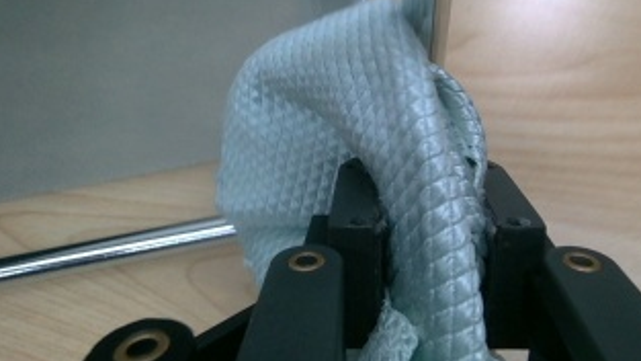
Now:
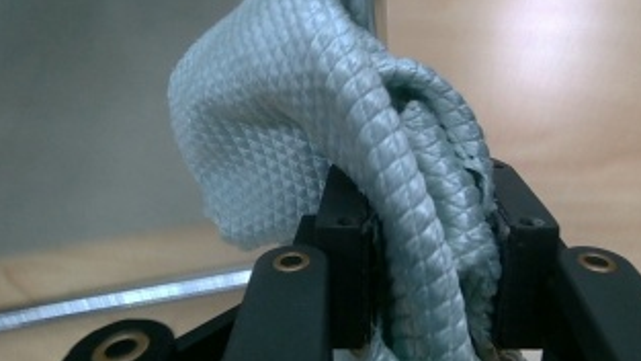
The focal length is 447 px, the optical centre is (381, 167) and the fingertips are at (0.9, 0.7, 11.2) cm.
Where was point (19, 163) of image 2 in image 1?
out of view
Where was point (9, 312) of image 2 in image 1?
[2, 263]
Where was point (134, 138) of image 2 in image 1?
[126, 72]
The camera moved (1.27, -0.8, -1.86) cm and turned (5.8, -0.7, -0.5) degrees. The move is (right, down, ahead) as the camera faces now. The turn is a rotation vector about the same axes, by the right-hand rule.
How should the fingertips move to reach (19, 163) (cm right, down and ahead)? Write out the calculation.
In image 1: out of view, so can't triangulate
Estimated depth ~ 20.7 cm
Right of the camera ~ -17.0 cm
Down from the camera ~ -0.2 cm
Offset = (right, down, depth) - fingertips = (-17.0, -0.2, 20.7) - (0.9, 0.7, 11.2) = (-17.9, -0.9, 9.5) cm
Between the fingers? no
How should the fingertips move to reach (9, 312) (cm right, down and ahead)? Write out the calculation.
In image 1: (2, 263)
Lens distortion: small
Without the rotation = (2, 263) rotated by (-5.8, 0.7, 0.5) degrees = (0, 307)
Shift in x = 0 - 9 = -9 px, too small to triangulate
Estimated depth ~ 16.3 cm
Right of the camera = (x - centre x) * depth / focal length = (9 - 381) * 16.3 / 447 = -13.6 cm
Down from the camera = (y - centre y) * depth / focal length = (312 - 167) * 16.3 / 447 = 5.3 cm
Offset = (right, down, depth) - fingertips = (-13.6, 5.3, 16.3) - (0.9, 0.7, 11.2) = (-14.5, 4.6, 5.1) cm
Between the fingers? no
